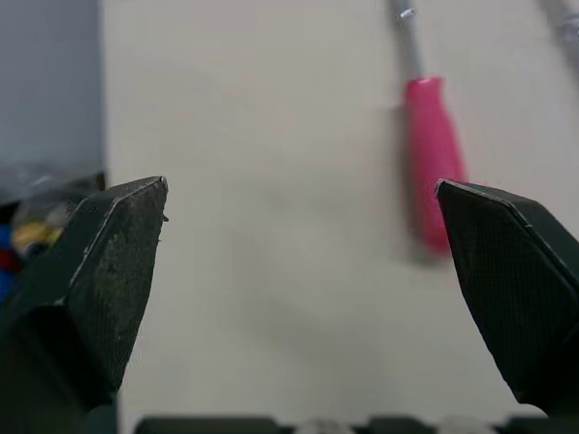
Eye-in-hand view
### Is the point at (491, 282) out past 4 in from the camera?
no

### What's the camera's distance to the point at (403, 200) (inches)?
Somewhere near 6.8 in.

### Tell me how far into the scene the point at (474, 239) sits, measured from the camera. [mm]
Its depth is about 82 mm.

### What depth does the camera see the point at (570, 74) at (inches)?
Approximately 7.6 in.

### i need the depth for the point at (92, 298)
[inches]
Its depth is about 2.3 in.

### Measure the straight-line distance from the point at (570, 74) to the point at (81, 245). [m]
It's about 0.237 m.

